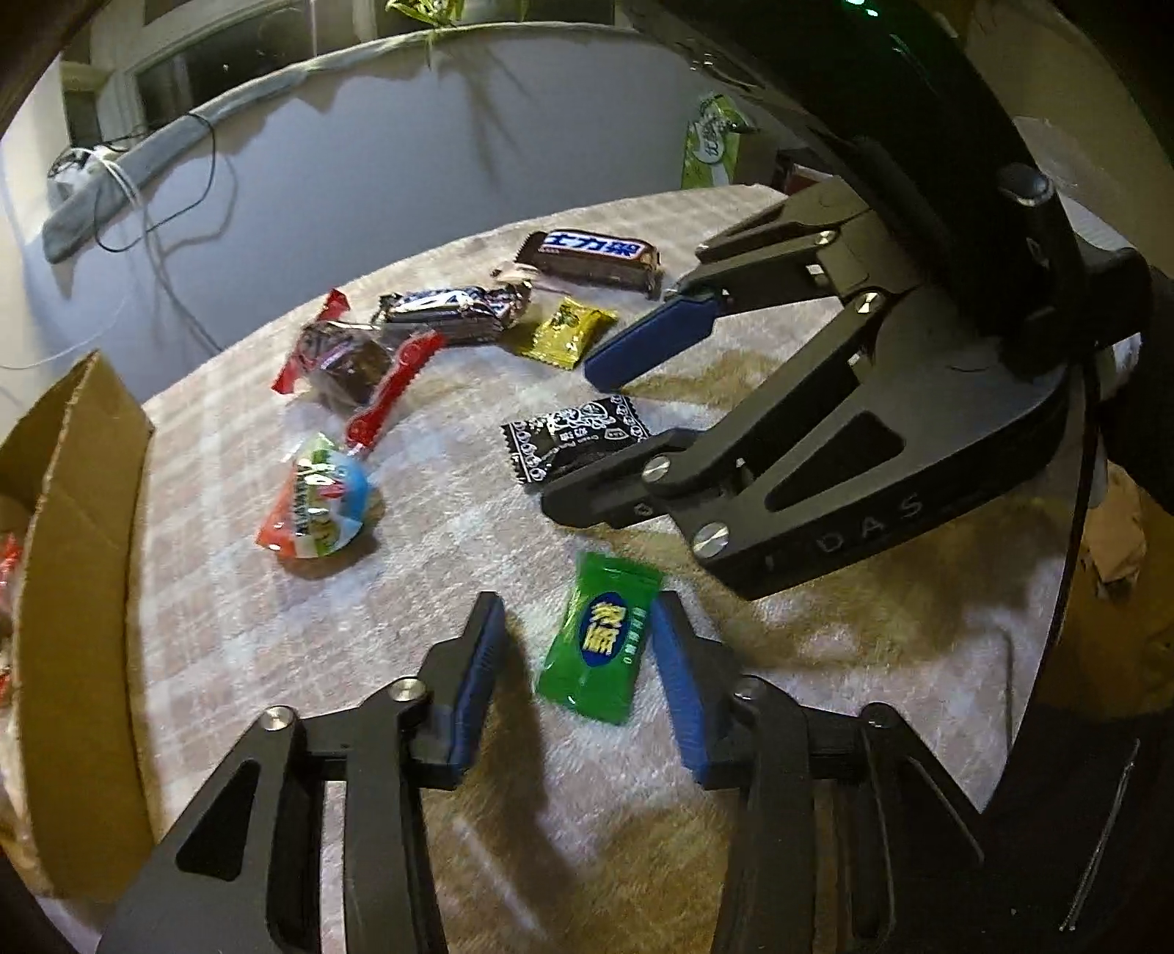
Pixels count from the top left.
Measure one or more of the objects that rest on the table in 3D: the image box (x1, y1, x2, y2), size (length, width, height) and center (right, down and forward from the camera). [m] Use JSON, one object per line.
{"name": "colorful round wrapped candy", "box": [256, 434, 371, 558], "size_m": [0.043, 0.035, 0.019], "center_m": [-0.088, 0.010, 0.135]}

